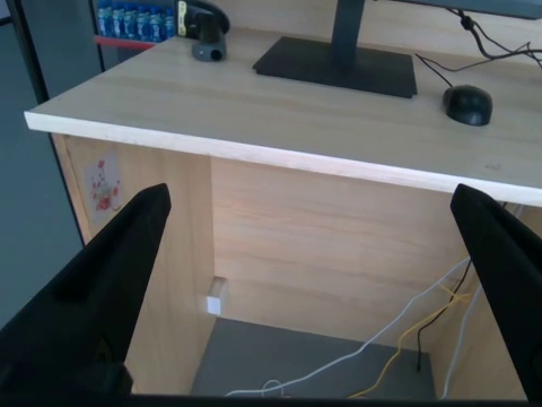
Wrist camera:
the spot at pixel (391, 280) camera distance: 101.8 centimeters.
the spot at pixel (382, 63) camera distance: 56.8 centimeters.
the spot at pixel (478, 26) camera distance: 65.7 centimeters.
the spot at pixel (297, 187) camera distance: 88.7 centimeters.
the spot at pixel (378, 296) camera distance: 106.2 centimeters.
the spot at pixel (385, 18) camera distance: 68.8 centimeters.
